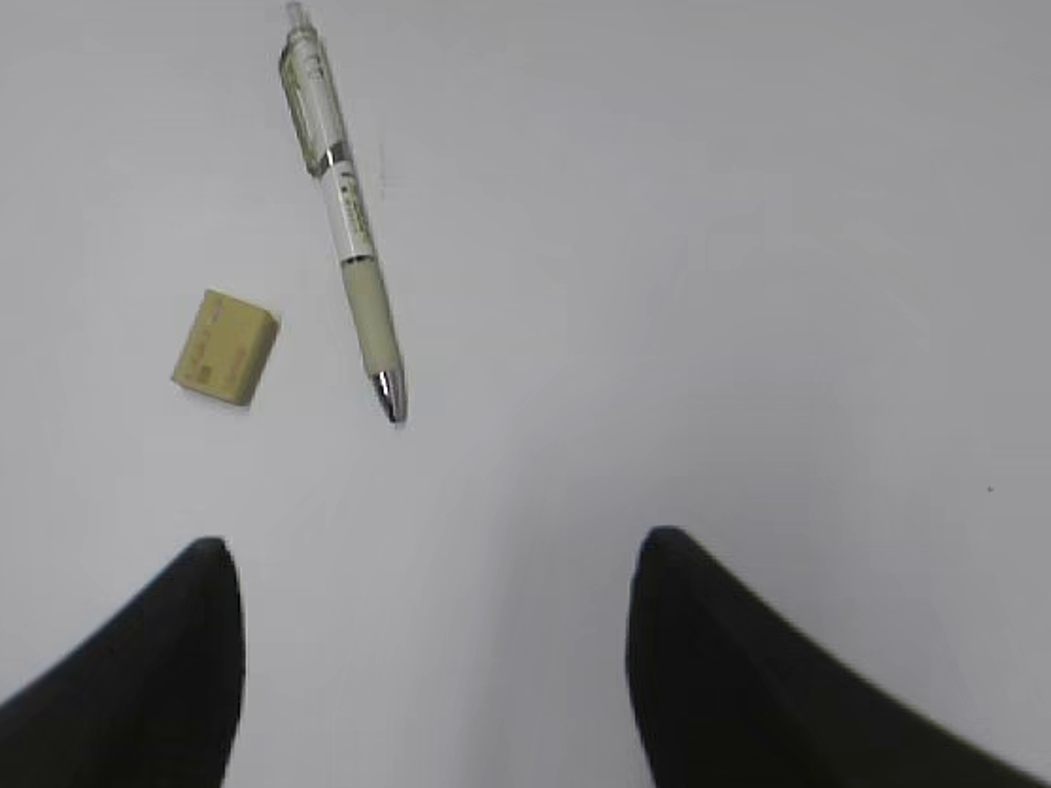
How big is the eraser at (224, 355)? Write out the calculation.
True size ≈ 3.0 cm
Edges: (209, 393), (245, 303)
Apparent size = √((245 − 209)² + (393 − 303)²) = 97 px
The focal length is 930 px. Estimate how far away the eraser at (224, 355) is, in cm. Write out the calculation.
Distance = focal length × true size / apparent size = 930 × 3.0 / 97 = 28.8 cm
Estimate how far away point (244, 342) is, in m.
0.289
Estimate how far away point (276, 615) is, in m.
0.289
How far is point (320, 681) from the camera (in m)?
0.286
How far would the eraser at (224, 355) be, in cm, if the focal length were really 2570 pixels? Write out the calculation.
Distance = focal length × true size / apparent size = 2570 × 3.0 / 97 = 79.5 cm
